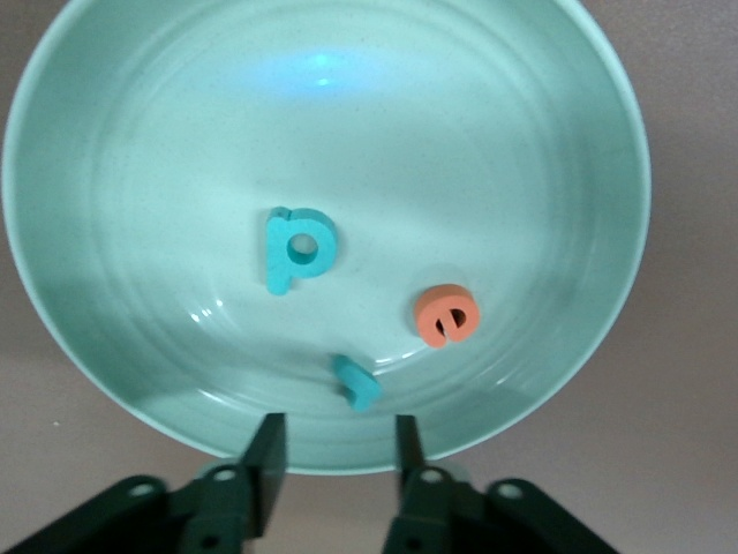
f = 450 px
green plate (x, y)	(138, 139)
